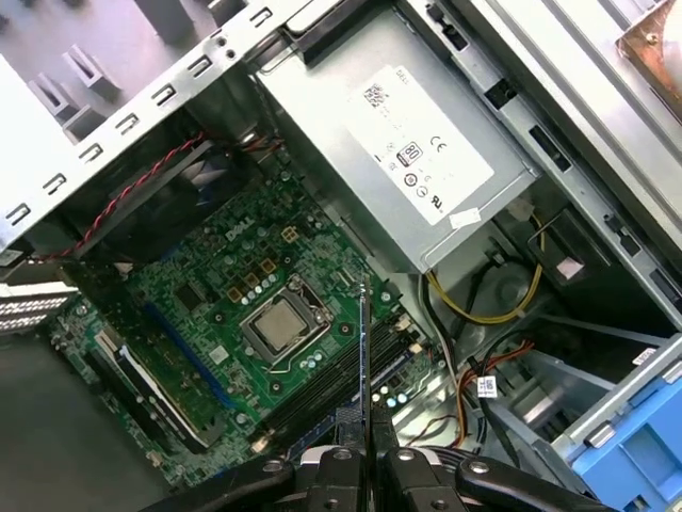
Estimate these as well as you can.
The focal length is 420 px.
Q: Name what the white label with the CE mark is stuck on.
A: The metal power supply box
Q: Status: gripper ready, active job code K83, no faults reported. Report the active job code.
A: K83
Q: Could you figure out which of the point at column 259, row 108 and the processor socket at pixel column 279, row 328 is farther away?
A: processor socket at pixel column 279, row 328
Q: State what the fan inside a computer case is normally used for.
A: It moves air to keep the computer's parts cool.
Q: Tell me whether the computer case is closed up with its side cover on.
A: No, the case is open and its insides are showing.
